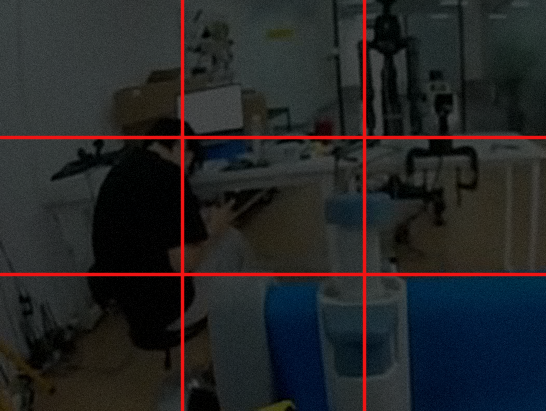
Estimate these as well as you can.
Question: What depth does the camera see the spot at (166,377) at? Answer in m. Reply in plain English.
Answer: Roughly 1.79 m.

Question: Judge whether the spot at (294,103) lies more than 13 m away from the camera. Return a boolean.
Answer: False

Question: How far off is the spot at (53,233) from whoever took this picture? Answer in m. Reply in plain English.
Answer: 2.40 m.

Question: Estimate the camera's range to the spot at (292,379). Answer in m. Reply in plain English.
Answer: It's 0.14 m away.

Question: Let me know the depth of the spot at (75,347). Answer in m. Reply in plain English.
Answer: Around 2.19 m.

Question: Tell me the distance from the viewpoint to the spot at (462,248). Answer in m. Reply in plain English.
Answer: Maybe 2.40 m.

